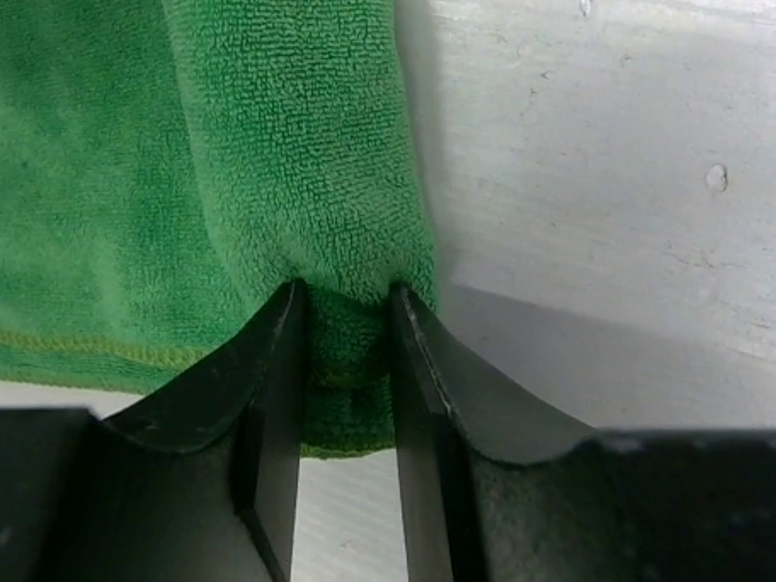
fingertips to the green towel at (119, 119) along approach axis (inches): 1.8
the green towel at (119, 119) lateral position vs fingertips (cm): 5.8 left
